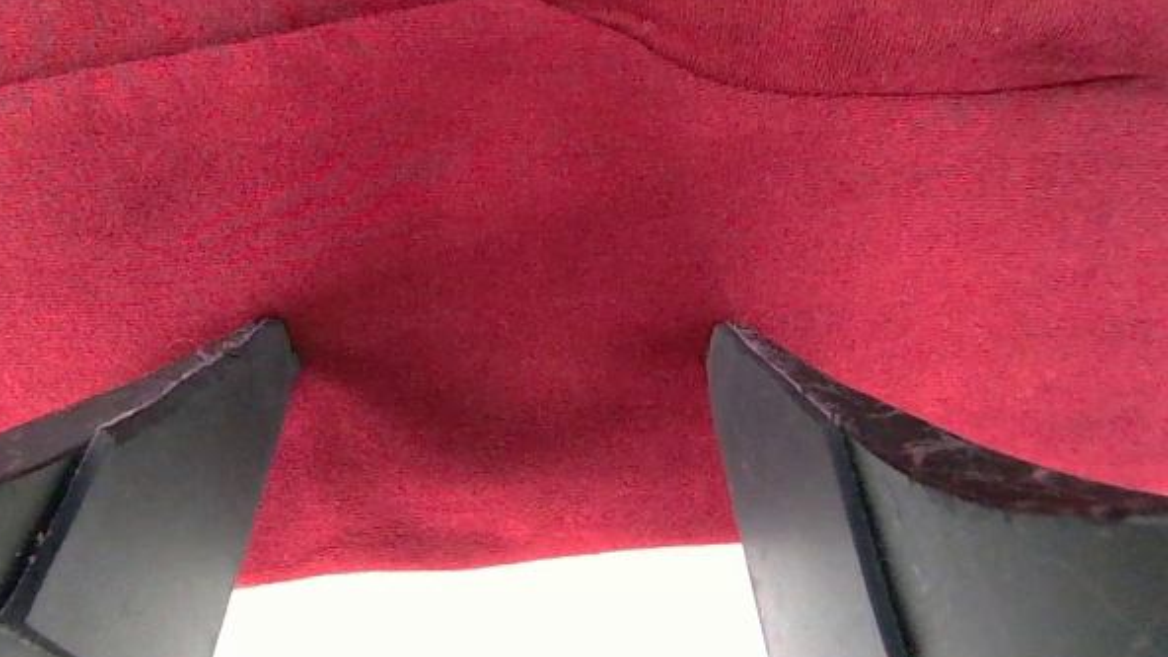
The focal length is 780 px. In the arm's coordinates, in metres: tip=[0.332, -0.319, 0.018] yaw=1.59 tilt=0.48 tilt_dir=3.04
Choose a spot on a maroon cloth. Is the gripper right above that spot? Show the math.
Maroon cloth: at (823, 95)
Going straight down, the gripper lands at: (493, 339)
Offset right in the picture ≈ 0.052 m
Offset up in the picture ≈ 0.049 m
Picture right, in the arm's axes = (cos(yaw), sin(yaw)) = (cos(1.59), sin(1.59)) = (-0.019, 1.000)
Picture up, in the arm's axes = (-sin(yaw), cos(yaw)) = (-1.000, -0.019)
Move = offset right × picture right + offset up × picture up = 0.052 × (-0.019, 1.000) + 0.049 × (-1.000, -0.019) = (-0.050, 0.051) m
Goal = tip + move = (0.332, -0.319) + (-0.050, 0.051) = (0.282, -0.268) m
Length of the move = √((-0.050)² + 0.051²) = 0.071 m
Lined up (within 0.02 m)? 0.071 ≥ 0.02, so no
